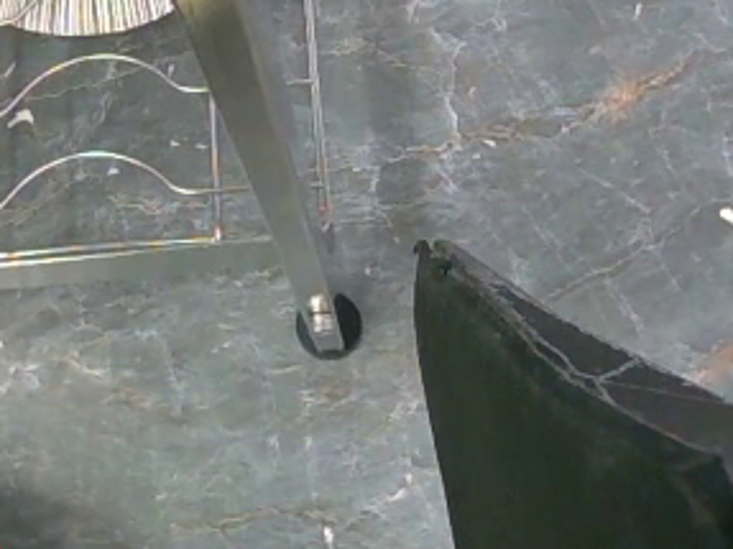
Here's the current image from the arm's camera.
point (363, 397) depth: 0.358 m
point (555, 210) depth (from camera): 0.373 m
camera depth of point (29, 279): 0.368 m
